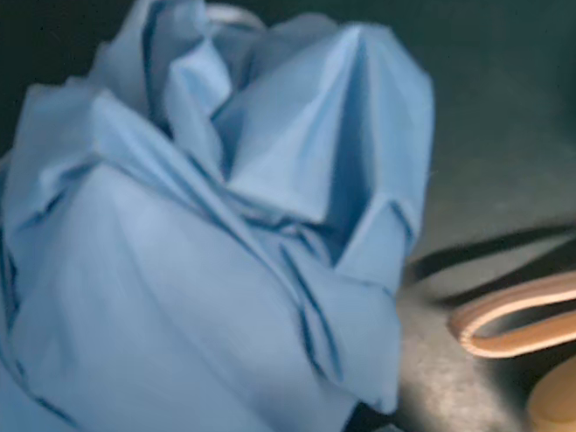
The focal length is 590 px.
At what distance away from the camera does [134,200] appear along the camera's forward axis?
0.074 metres

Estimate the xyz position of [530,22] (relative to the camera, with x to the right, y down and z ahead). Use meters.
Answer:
(0.048, -0.035, 0.131)

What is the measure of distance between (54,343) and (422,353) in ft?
0.309

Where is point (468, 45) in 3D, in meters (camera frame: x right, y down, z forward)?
(0.036, -0.032, 0.131)

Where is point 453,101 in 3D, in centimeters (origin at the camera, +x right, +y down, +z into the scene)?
(3.4, -2.1, 13.3)

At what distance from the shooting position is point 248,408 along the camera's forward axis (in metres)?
0.078

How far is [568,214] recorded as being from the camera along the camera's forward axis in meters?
0.139

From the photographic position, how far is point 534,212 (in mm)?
138

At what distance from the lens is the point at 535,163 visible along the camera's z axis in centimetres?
13.7

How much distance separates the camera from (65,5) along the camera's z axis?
123 mm

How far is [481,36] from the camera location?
0.131 metres

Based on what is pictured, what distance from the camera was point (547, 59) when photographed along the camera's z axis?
0.436ft

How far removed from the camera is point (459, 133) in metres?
0.134
